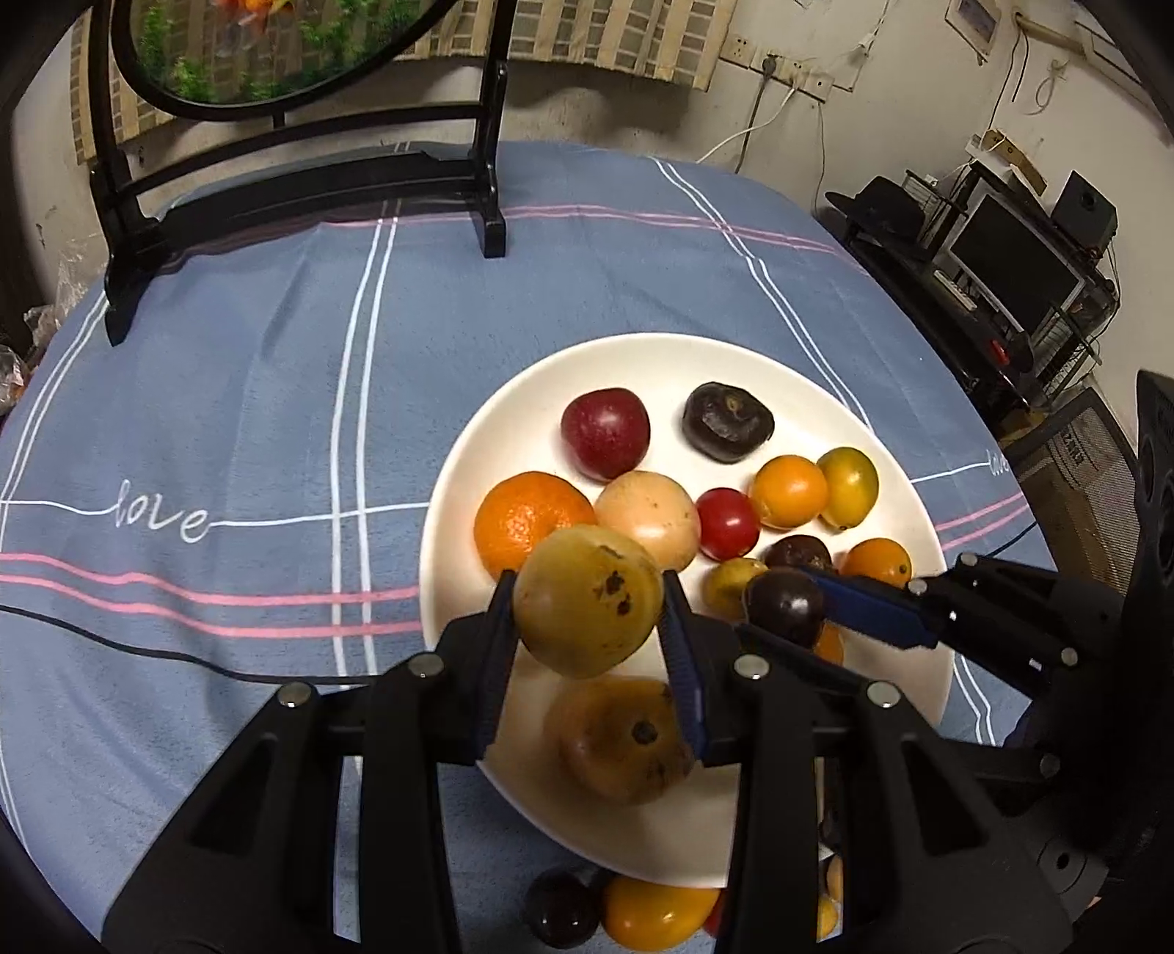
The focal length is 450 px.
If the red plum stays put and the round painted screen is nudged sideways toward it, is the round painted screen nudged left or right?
right
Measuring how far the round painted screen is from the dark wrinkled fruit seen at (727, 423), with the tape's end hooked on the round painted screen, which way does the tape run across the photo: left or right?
right
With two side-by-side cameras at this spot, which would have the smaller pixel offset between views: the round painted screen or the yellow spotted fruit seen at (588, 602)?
the round painted screen
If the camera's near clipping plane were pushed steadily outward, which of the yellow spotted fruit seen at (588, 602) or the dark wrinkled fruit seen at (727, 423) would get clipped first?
the yellow spotted fruit
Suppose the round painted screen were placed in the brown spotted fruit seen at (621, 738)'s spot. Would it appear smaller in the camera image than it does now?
no
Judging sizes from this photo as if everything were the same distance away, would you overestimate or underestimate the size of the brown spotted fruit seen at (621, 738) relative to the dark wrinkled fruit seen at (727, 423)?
overestimate
